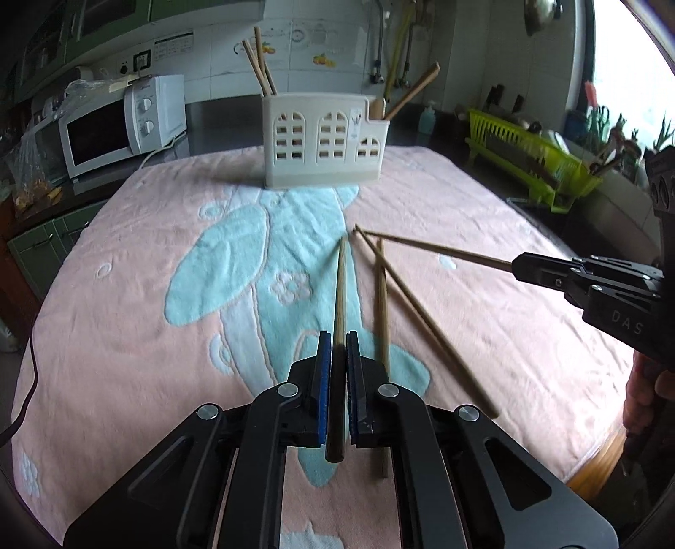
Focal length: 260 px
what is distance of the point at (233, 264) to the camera Roughly 9.6 inches.
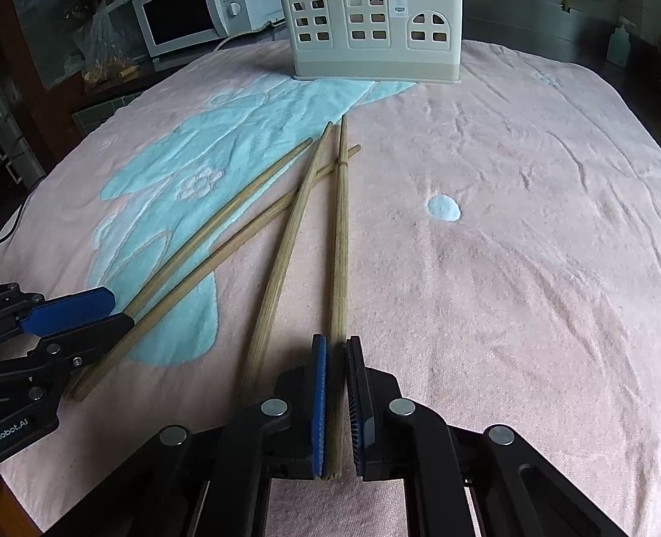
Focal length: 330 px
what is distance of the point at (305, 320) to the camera Roughly 5.7 inches.
